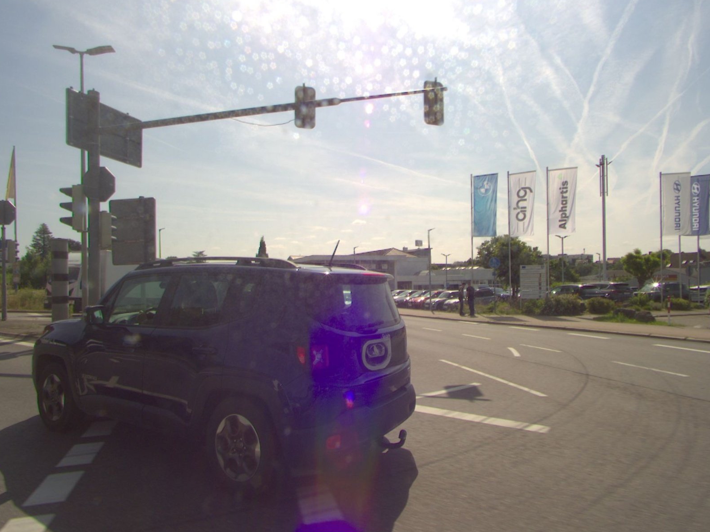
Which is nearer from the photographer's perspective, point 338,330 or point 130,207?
point 338,330

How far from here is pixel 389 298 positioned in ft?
10.1

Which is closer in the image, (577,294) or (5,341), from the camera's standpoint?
(5,341)

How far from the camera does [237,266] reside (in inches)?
132

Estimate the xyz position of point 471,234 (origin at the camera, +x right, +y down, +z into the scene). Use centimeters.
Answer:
(700, -177, 2642)

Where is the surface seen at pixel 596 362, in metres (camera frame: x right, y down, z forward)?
(5.02, 1.93, 9.13)

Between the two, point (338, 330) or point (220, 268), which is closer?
point (338, 330)

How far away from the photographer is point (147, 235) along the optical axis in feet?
62.5

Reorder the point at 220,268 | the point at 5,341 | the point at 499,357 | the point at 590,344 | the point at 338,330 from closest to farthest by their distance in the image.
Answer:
the point at 338,330
the point at 220,268
the point at 499,357
the point at 5,341
the point at 590,344

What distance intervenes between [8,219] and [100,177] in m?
8.75

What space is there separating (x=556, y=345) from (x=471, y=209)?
1563 cm

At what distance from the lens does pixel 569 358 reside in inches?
376

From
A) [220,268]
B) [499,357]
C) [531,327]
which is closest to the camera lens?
[220,268]

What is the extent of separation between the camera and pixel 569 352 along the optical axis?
419 inches

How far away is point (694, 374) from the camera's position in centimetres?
780

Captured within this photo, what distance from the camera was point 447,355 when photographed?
9798 millimetres

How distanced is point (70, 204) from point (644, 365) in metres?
13.7

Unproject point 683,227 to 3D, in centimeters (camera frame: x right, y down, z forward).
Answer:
(1963, -218, 2637)

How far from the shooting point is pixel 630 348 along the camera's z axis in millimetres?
11554

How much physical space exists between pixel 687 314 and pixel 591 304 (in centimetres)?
561

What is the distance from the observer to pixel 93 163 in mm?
11495

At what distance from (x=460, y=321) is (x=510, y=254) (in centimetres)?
634

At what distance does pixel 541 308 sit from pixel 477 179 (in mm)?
8192
